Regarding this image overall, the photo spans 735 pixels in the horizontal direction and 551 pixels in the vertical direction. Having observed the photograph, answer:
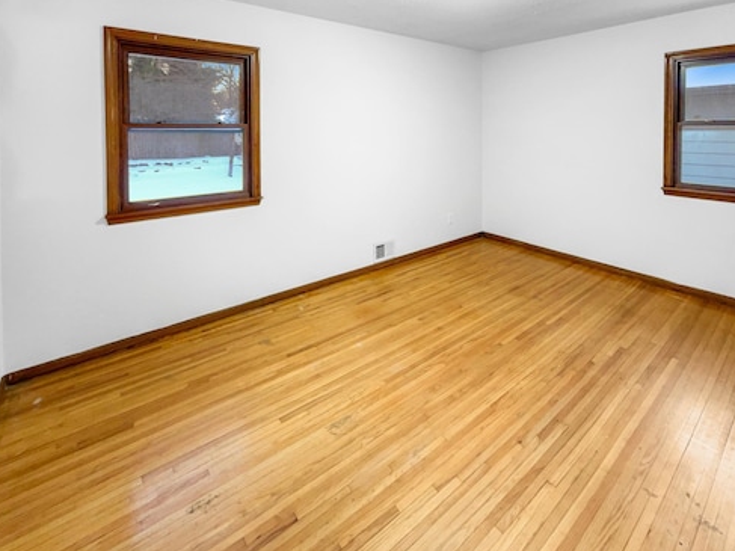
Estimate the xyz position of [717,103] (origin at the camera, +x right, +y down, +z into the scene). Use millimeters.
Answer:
(3062, -1497, 4265)

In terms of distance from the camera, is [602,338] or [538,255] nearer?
[602,338]

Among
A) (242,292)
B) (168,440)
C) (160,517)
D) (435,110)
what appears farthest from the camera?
(435,110)

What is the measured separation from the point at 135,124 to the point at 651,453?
3.66 m

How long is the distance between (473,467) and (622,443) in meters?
0.76

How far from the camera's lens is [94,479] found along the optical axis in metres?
2.14

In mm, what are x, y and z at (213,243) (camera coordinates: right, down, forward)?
(-1209, -242, 3972)

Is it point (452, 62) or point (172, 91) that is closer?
point (172, 91)

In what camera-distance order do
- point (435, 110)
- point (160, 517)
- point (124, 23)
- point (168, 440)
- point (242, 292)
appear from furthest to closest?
1. point (435, 110)
2. point (242, 292)
3. point (124, 23)
4. point (168, 440)
5. point (160, 517)

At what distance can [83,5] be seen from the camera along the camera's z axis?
10.5ft

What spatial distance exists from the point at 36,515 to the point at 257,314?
234 cm

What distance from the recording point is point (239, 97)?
4078 mm

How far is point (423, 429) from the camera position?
2425 mm

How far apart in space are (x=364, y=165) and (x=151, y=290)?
2433 millimetres

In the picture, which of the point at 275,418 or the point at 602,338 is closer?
the point at 275,418

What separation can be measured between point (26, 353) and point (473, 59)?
556 cm

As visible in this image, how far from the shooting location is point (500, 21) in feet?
15.3

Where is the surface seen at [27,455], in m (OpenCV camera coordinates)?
(-1.58, 0.84, 2.33)

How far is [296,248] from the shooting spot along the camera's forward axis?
15.0 feet

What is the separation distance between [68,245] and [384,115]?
323cm

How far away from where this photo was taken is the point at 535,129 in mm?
5809

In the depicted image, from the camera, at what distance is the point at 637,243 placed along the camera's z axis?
4.89 metres

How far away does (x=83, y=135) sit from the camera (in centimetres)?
324
